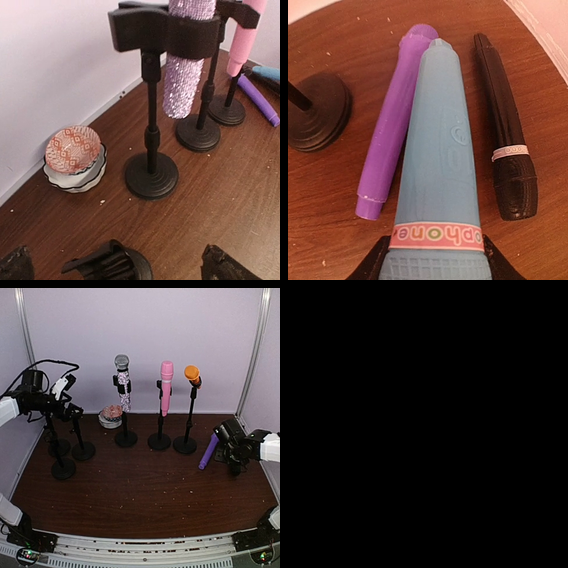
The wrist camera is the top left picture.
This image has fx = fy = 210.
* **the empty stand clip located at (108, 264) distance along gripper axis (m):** 0.03
